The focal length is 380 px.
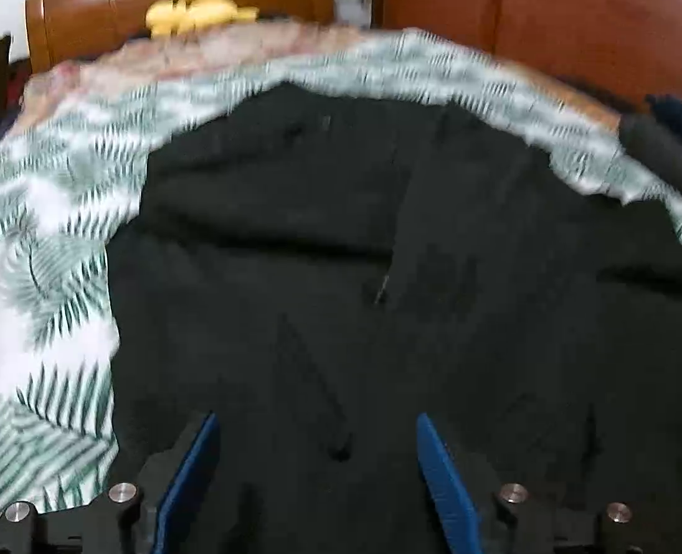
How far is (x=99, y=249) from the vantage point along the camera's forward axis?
10.64 inches

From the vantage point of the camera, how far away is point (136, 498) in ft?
0.20

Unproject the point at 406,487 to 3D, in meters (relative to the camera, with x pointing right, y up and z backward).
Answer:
(0.025, -0.077, -0.127)

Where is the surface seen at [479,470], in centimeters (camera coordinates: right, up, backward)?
(3.4, -4.5, -7.9)

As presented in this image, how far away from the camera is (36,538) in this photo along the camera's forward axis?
46 mm

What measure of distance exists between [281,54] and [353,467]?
110.8cm

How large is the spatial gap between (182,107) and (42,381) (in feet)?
1.76

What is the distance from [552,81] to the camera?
2.196 ft

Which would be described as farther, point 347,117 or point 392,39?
point 392,39

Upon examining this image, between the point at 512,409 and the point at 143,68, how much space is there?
1.32 m

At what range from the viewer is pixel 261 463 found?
13.3 centimetres

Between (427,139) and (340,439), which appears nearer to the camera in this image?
(340,439)

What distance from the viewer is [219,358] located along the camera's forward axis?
0.18 metres

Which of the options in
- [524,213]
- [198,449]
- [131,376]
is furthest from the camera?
[524,213]

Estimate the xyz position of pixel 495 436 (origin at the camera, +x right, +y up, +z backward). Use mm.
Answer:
(66, -65, -143)

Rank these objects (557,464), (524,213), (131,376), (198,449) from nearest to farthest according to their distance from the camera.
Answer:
(198,449)
(557,464)
(131,376)
(524,213)

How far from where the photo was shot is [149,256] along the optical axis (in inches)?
9.50

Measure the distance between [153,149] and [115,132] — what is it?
0.582ft

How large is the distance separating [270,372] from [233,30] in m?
1.49

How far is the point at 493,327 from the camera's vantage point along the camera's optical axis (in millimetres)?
195

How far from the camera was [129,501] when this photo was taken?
0.06 metres

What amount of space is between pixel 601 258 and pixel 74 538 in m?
0.33
